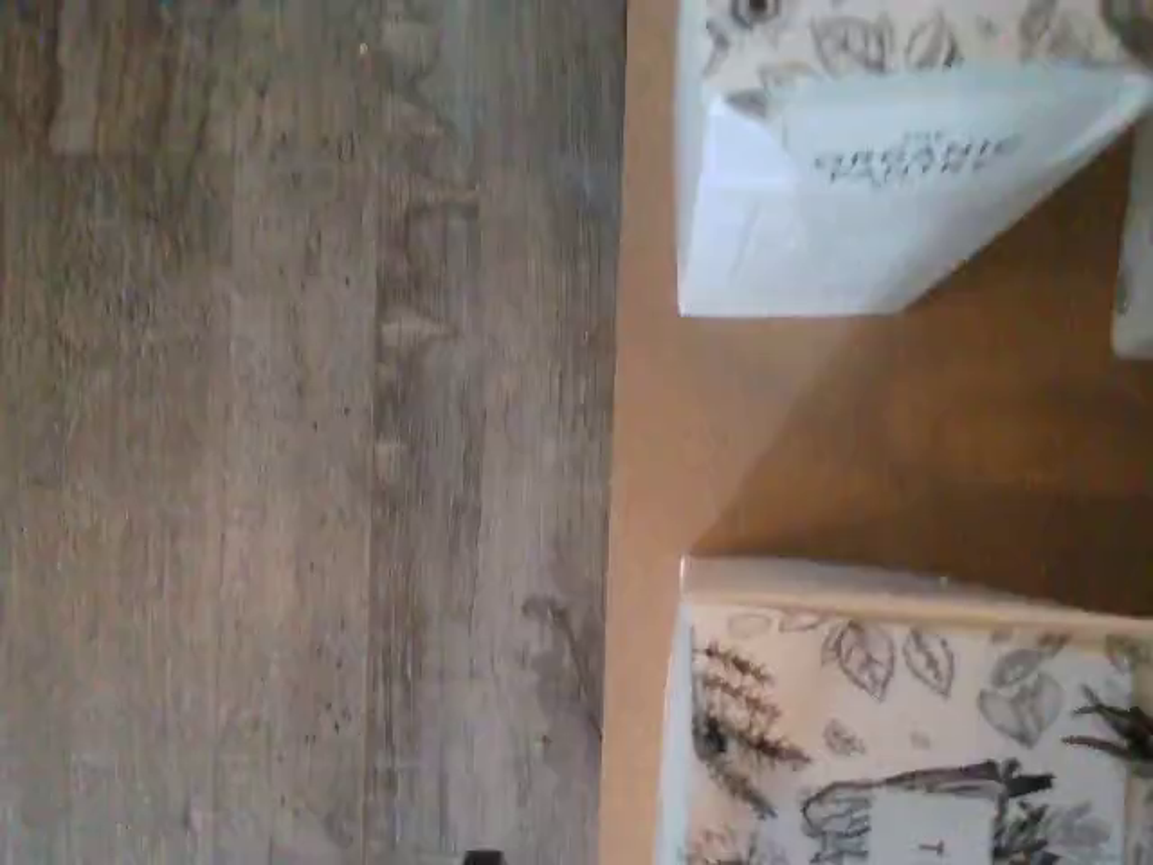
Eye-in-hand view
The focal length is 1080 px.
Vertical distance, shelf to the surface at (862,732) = 189 millimeters
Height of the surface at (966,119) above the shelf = 176 millimeters
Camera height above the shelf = 329 millimeters
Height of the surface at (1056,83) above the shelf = 185 millimeters
